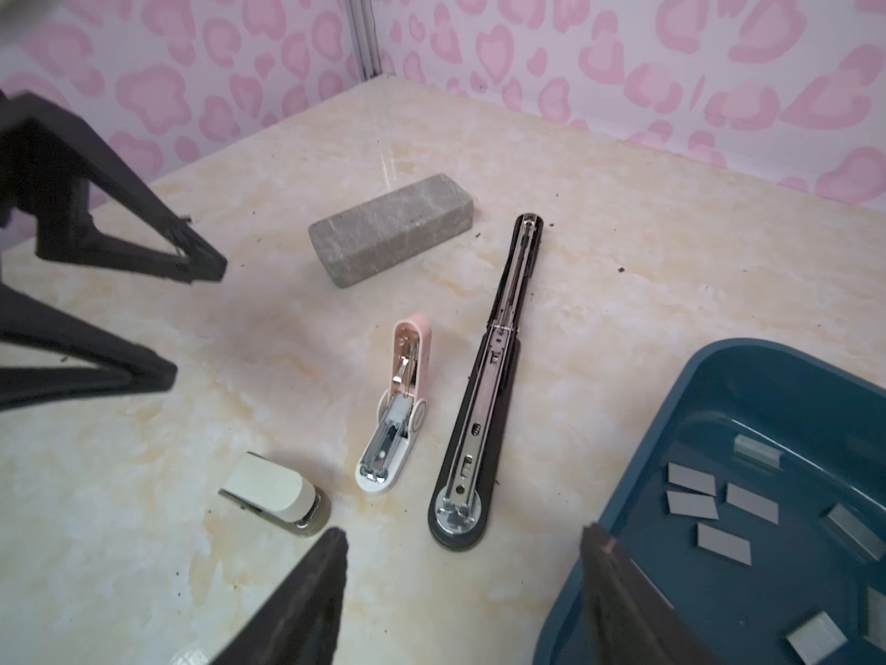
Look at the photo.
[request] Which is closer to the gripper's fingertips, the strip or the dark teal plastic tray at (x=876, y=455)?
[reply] the strip
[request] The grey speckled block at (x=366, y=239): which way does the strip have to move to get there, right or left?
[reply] left
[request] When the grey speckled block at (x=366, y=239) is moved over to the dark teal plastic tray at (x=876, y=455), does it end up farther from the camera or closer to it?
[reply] closer
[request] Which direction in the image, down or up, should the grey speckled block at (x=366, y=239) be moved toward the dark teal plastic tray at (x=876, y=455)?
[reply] down
